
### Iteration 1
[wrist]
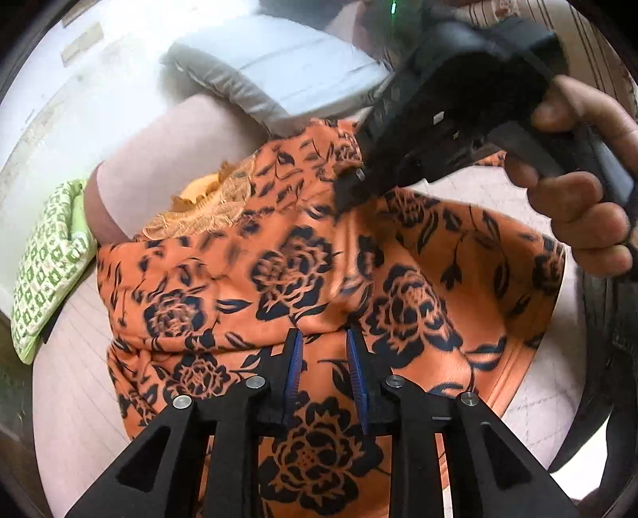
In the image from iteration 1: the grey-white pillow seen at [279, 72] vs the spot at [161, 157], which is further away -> spot at [161, 157]
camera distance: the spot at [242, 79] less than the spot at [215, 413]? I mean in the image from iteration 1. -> No

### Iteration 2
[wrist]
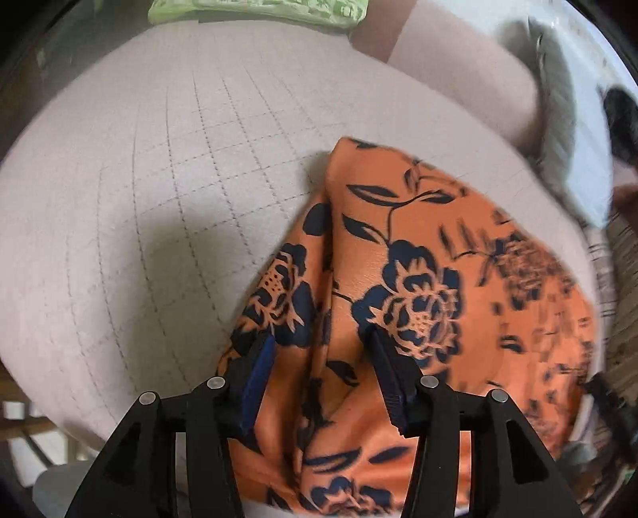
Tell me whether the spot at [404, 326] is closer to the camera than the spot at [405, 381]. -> No

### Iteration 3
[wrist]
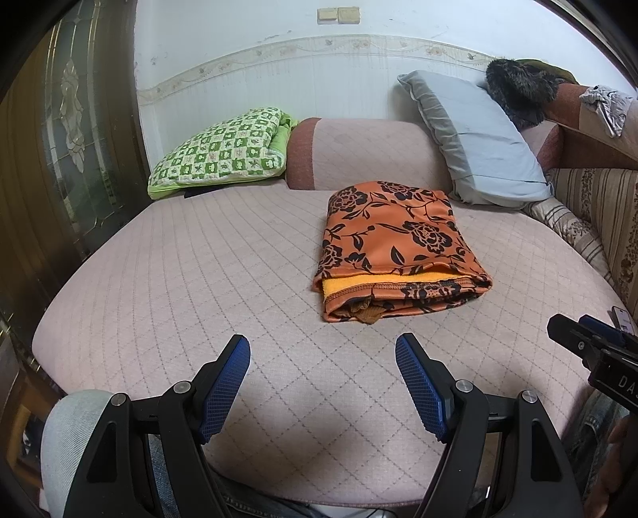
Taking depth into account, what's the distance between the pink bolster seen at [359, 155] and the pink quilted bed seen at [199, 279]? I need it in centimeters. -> 54.9
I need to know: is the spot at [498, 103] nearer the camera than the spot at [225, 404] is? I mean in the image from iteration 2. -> No
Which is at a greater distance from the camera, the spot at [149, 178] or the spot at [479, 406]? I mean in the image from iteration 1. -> spot at [149, 178]
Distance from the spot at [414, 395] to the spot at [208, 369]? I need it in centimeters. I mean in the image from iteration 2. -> 10.5
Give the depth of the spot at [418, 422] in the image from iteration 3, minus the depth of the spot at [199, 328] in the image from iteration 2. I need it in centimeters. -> 6.1
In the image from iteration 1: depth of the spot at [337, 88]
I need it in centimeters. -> 43.6
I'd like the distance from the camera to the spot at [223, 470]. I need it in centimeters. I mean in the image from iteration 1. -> 4.3
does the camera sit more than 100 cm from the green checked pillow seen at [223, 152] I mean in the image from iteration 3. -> No
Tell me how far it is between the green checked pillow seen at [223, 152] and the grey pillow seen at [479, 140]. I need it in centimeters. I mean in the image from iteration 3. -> 79.9
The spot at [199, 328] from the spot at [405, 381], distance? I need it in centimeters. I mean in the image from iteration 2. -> 10.9
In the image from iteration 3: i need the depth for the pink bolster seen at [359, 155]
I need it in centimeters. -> 66.3
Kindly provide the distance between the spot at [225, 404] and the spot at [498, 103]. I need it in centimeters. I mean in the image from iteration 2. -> 63.7
